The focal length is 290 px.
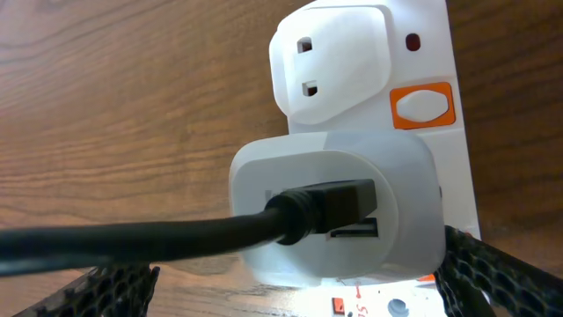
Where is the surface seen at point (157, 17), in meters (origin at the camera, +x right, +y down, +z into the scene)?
(-0.084, -0.098, 0.197)

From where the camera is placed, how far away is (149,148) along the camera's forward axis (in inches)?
7.90

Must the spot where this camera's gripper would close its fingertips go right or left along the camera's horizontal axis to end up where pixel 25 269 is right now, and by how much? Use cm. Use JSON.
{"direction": "left", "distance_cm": 2.7}

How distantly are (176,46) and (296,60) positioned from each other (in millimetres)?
110

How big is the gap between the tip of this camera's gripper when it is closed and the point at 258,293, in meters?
0.080

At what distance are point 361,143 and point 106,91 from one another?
0.218 m

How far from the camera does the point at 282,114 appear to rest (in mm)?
155

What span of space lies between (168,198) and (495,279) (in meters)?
0.178

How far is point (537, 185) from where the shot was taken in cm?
10.7

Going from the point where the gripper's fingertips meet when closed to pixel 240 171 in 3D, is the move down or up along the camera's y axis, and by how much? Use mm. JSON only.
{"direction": "up", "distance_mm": 30}

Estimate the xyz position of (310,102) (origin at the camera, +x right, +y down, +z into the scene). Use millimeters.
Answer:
(13, -22, 115)

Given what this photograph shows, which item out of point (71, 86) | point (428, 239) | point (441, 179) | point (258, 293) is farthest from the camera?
point (71, 86)

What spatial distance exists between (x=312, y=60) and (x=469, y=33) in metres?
0.067

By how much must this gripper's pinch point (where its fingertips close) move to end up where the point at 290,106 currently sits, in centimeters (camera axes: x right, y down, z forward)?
(0.5, -5.6, 2.4)

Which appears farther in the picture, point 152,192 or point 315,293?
point 152,192

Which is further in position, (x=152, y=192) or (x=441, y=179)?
(x=152, y=192)

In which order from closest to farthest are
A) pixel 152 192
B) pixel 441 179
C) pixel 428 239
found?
1. pixel 428 239
2. pixel 441 179
3. pixel 152 192

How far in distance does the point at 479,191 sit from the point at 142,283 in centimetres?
13.1

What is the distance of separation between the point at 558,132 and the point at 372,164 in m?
0.084

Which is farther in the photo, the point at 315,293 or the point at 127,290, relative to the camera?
the point at 315,293

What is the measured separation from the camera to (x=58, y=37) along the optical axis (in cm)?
25.2

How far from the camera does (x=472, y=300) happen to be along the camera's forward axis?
6.5cm

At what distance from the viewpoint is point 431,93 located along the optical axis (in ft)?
0.335

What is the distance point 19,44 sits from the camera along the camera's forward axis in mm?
281

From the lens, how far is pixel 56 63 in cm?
25.3

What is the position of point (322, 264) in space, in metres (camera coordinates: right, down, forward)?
(0.013, 0.031, 0.083)

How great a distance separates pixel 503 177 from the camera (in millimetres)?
112
